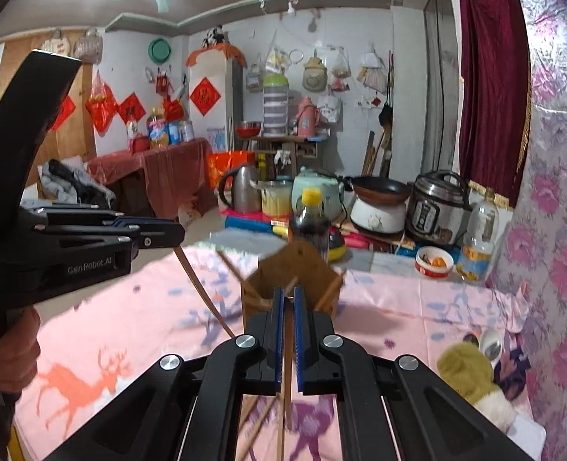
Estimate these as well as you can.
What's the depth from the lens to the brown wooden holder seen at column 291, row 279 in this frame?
39 centimeters
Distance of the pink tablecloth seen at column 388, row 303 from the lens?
51 centimeters
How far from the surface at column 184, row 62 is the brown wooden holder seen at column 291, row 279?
330 centimeters
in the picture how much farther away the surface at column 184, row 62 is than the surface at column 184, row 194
42 centimeters
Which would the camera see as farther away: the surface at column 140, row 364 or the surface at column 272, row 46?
the surface at column 272, row 46
